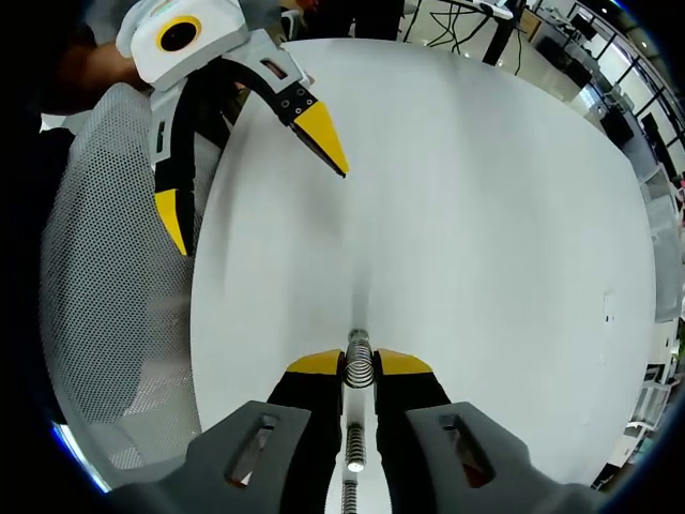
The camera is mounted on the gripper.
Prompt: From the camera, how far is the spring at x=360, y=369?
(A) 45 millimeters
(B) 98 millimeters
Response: (B)

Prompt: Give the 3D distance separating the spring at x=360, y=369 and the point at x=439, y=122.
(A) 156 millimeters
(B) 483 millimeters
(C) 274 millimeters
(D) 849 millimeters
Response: (C)

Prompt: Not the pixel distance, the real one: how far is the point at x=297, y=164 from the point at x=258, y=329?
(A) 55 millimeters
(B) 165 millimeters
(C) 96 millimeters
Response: (B)

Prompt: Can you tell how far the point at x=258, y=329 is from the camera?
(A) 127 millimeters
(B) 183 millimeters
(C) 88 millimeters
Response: (B)

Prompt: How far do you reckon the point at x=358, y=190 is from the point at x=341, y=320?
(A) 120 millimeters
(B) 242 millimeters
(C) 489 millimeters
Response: (A)

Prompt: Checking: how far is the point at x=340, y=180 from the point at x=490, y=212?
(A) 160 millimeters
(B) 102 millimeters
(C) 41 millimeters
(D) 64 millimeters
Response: (A)

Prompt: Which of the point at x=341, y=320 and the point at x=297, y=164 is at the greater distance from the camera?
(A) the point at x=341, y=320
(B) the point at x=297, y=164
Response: (B)

